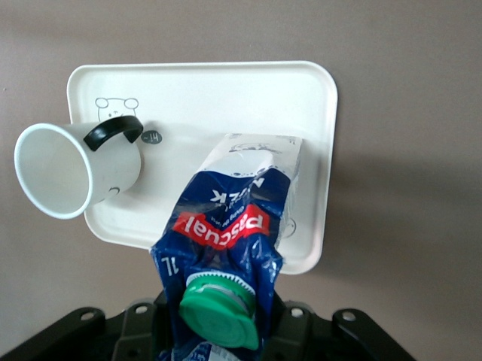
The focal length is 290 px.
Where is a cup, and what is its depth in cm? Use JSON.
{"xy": [71, 165], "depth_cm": 34.4}
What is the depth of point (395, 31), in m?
0.249
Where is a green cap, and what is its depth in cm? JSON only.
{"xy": [218, 304], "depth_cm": 10.6}
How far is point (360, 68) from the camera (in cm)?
26.3
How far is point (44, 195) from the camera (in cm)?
30.5
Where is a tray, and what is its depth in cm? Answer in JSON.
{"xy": [188, 104], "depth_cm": 31.7}
